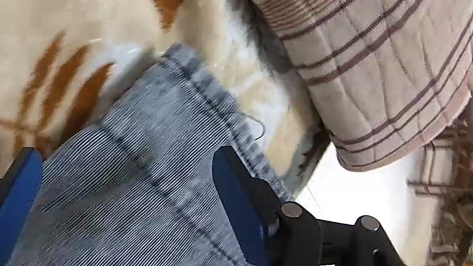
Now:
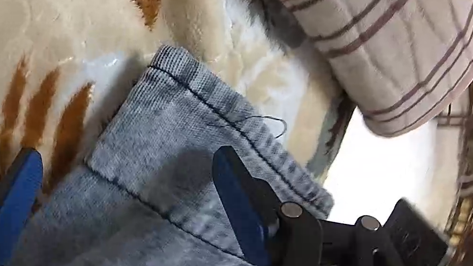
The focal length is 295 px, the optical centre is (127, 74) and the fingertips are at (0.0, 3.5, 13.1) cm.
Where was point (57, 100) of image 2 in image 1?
[82, 70]
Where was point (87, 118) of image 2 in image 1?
[102, 92]
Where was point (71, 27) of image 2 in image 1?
[105, 15]
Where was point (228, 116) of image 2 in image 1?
[218, 107]
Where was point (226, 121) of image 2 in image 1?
[216, 112]
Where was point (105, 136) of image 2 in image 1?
[118, 103]
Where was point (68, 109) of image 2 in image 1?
[89, 80]
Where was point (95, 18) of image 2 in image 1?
[125, 13]
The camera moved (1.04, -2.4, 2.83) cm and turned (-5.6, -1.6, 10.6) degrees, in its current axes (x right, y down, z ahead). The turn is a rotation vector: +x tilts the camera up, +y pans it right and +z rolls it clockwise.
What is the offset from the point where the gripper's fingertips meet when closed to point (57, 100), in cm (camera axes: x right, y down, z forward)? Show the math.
Same point in image 1: (82, 70)
Lens distortion: small
With the camera's turn undone = (82, 70) rotated by (5.6, 1.6, -10.6) degrees = (88, 49)
Disparity in y = 49 − 100 = -51 px
Pixels from centre = 49 − 74 = -25 px
Depth = (focal length × move down − pixels from centre × move ahead) ÷ disparity = (295 × (-2.4) − (-25) × 2.83) ÷ (-51) = (-708 − (-70.75)) ÷ (-51) = -637.25 ÷ (-51) = 12.5 cm
Right of the camera = (x − centre x) × depth ÷ focal length = (57 − 127) × 12.5 ÷ 295 = -3.0 cm
Down from the camera = (y − centre y) × depth ÷ focal length = (100 − 74) × 12.5 ÷ 295 = 1.1 cm
Offset = (right, down, depth) − fingertips = (-3.0, 1.1, 12.5) − (0.0, 3.5, 13.1) = (-3.0, -2.4, -0.6) cm
If I closed now, would that point be between the fingertips? no
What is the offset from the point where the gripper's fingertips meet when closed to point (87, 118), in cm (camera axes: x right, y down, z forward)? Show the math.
Same point in image 1: (102, 92)
Lens distortion: small
With the camera's turn undone = (102, 92) rotated by (5.6, 1.6, -10.6) degrees = (111, 67)
Disparity in y = 67 − 118 = -51 px
Pixels from centre = 67 − 74 = -7 px
Depth = (focal length × move down − pixels from centre × move ahead) ÷ disparity = (295 × (-2.4) − (-7) × 2.83) ÷ (-51) = (-708 − (-19.81)) ÷ (-51) = -688.19 ÷ (-51) = 13.5 cm
Right of the camera = (x − centre x) × depth ÷ focal length = (87 − 127) × 13.5 ÷ 295 = -1.8 cm
Down from the camera = (y − centre y) × depth ÷ focal length = (118 − 74) × 13.5 ÷ 295 = 2.0 cm
Offset = (right, down, depth) − fingertips = (-1.8, 2.0, 13.5) − (0.0, 3.5, 13.1) = (-1.8, -1.5, 0.4) cm
If I closed now, would that point be between the fingertips? maybe
